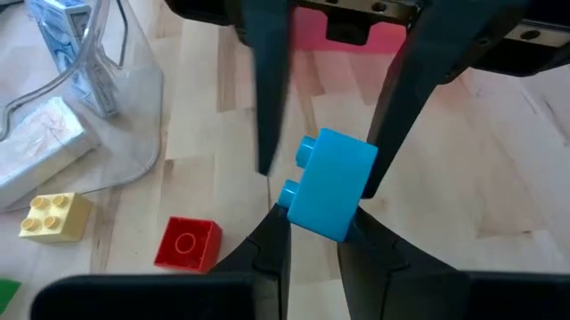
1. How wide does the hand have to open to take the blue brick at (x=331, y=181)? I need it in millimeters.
18 millimeters
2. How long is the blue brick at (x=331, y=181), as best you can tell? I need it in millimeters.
30 millimeters
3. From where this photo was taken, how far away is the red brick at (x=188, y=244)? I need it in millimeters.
185 millimeters
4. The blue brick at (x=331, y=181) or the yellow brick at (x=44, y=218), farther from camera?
the yellow brick
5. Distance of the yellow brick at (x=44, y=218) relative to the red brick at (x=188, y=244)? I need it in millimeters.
109 millimeters
